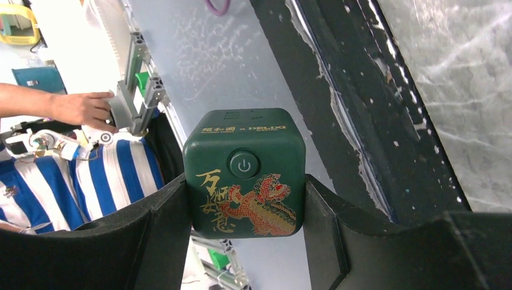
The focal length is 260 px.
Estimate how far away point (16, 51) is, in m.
2.13
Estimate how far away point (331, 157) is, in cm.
27.6
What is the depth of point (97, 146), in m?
0.85
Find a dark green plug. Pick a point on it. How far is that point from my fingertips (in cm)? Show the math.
Where the fingertips would meet: at (250, 176), depth: about 14.9 cm
Dark green plug: at (244, 150), depth: about 11.6 cm
Ahead = object depth - fingertip depth = 11.6 - 14.9 = -3.3 cm
Right of the fingertips: about -0.2 cm
Down from the fingertips: about -1.6 cm
Distance = sqrt(ahead^2 + right^2 + down^2) = sqrt((-3.3)^2 + (-0.2)^2 + (-1.6)^2) = 3.7 cm
